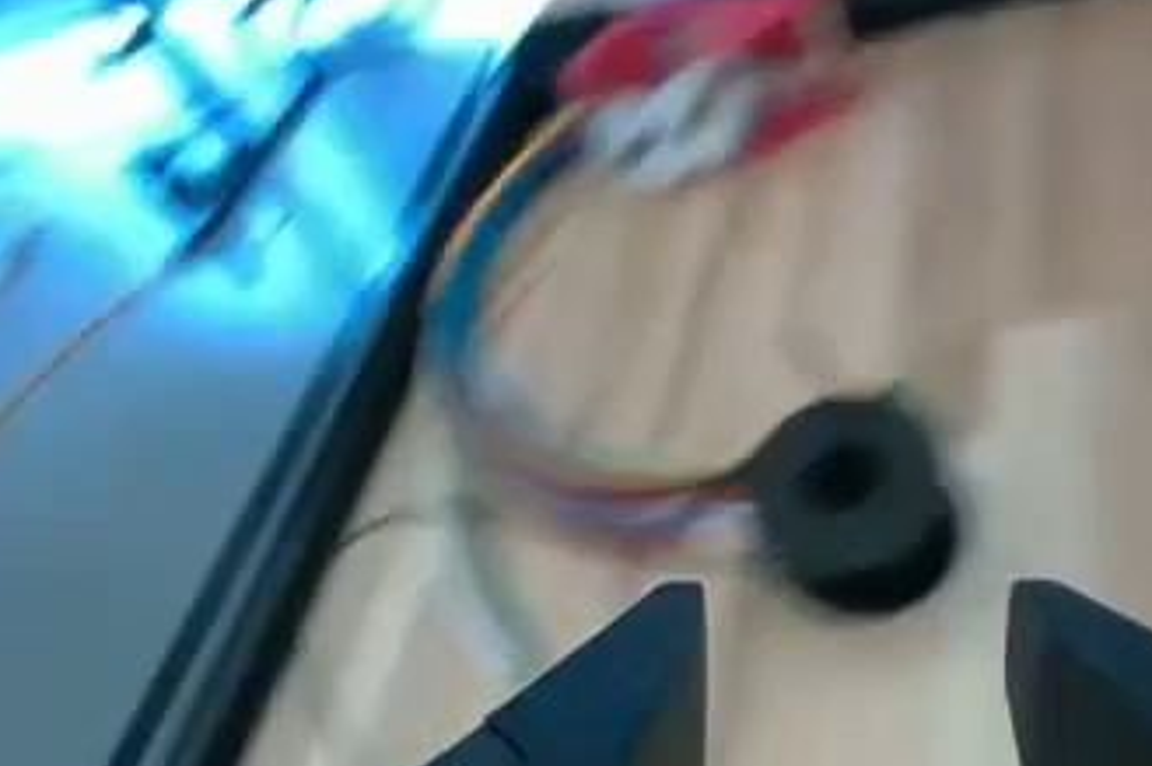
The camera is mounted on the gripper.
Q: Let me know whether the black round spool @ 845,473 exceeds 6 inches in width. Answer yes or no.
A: No.
